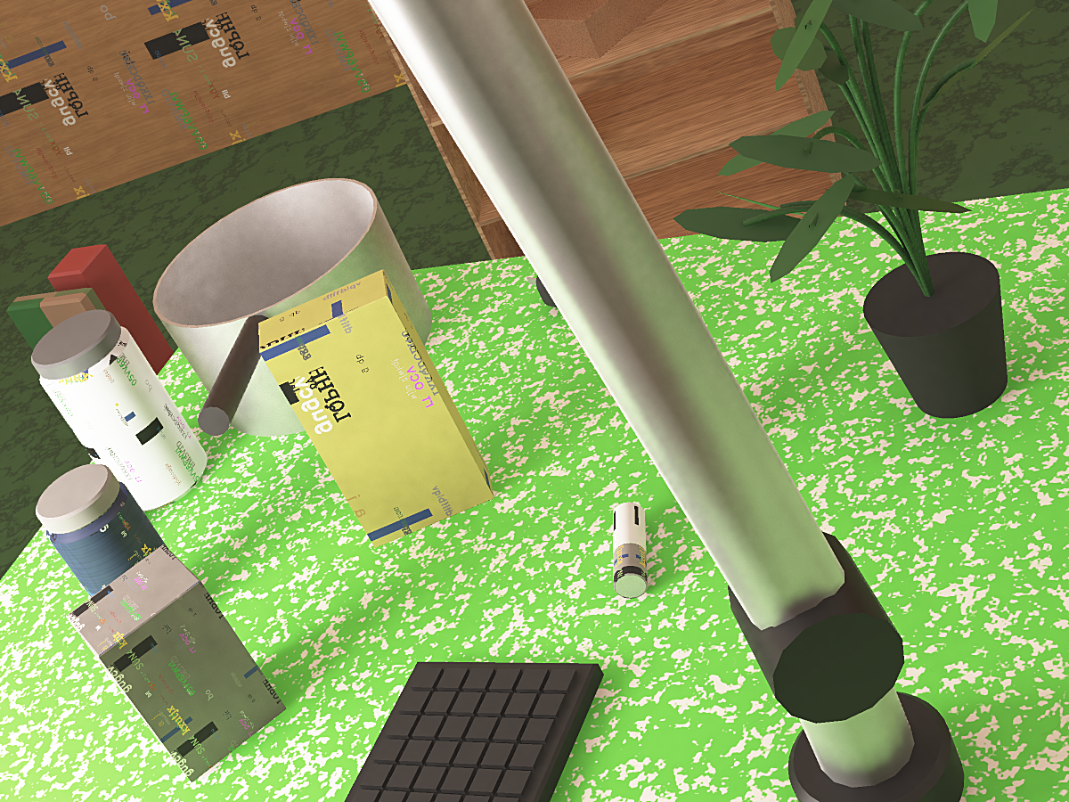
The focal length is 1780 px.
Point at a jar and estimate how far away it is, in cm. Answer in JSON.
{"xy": [119, 407], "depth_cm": 135.8}
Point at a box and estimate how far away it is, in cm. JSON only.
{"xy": [177, 661], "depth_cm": 110.5}
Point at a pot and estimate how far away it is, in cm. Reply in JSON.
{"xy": [265, 274], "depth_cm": 155.1}
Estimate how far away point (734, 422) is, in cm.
76.0
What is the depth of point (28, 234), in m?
3.836
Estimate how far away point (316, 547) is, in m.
1.290
